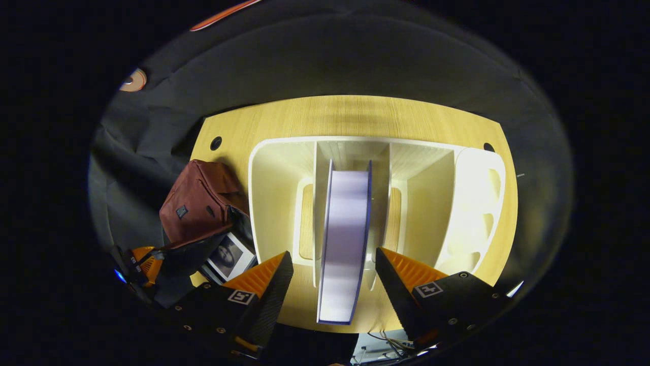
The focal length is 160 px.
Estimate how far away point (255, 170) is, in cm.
19.8
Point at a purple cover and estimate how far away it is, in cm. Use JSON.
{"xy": [343, 239], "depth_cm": 11.1}
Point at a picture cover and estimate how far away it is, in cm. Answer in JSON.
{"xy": [228, 256], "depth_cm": 32.2}
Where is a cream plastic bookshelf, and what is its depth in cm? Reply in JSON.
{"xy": [284, 152], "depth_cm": 20.6}
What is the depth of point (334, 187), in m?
0.120
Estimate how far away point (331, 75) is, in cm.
24.7
